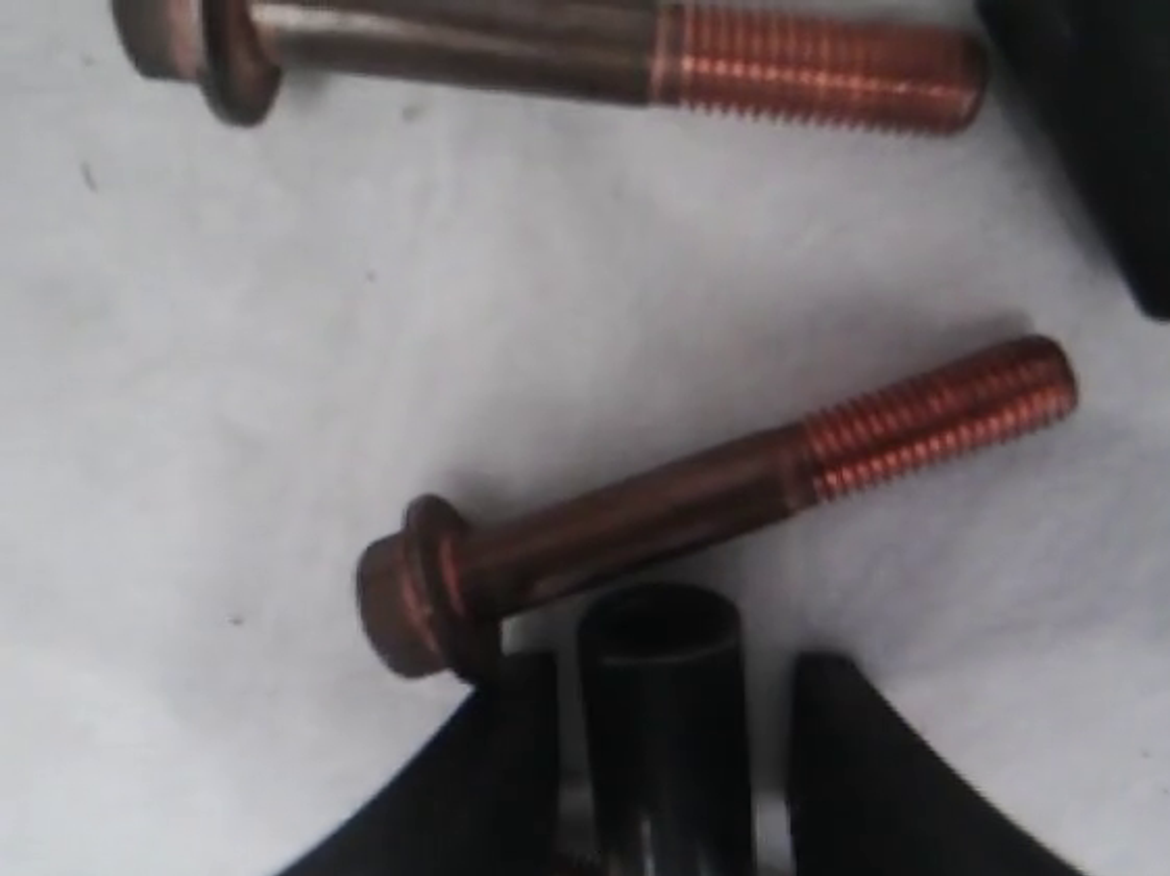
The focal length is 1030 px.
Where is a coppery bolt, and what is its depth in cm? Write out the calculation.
Pixel: (439, 585)
Edges: (365, 629), (942, 367)
Size in the image = √((942 − 365)² + (629 − 367)²) = 634 px
Physical size ≈ 6.0 cm
Depth = focal length × physical size ÷ size in the image = 1030 × 6.0 ÷ 634 = 9.7 cm
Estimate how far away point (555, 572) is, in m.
0.098
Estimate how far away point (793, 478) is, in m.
0.096
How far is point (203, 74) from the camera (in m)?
0.086
